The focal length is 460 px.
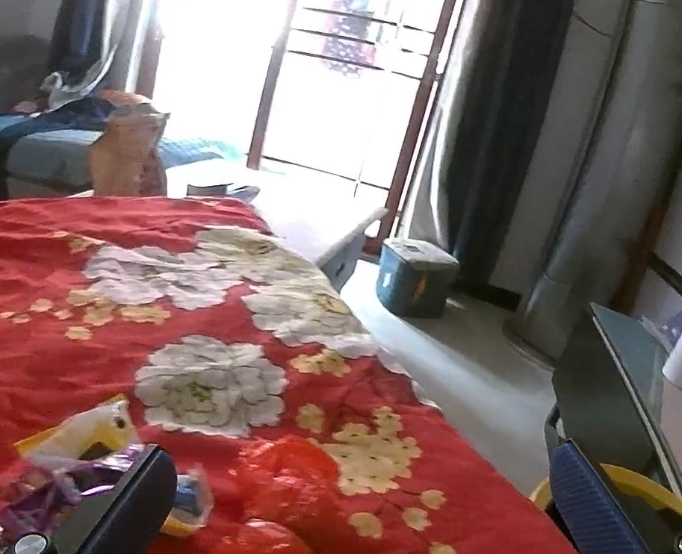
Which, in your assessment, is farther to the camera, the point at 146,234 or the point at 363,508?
the point at 146,234

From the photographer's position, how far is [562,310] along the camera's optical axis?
66.87 inches

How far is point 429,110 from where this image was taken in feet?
6.95

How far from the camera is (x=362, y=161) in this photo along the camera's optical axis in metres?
2.34

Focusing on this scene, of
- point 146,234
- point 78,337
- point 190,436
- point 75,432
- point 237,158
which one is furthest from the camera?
point 237,158

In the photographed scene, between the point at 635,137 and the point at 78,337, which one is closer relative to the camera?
the point at 78,337

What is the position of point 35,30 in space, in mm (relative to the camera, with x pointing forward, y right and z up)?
(2183, -1972, 1663)

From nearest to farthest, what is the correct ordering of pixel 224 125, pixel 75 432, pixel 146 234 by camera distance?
pixel 75 432 < pixel 146 234 < pixel 224 125

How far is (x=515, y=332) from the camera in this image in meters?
1.83

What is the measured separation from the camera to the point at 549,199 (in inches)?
74.19

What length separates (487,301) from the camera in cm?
211.2

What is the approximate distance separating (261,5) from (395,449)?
8.181ft

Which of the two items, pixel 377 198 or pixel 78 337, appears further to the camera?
pixel 377 198

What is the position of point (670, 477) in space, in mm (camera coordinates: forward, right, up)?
(559, 543, -314)

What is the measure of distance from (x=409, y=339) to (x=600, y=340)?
0.75 meters

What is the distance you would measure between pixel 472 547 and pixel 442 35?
2.25 m

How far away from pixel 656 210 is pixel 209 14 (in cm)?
243.3

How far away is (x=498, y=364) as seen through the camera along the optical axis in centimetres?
162.9

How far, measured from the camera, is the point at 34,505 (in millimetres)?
152

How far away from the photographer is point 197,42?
7.544ft

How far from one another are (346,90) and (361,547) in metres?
2.32

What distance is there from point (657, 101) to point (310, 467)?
184.4cm

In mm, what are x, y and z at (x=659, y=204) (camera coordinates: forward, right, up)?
(1531, 1278, 332)
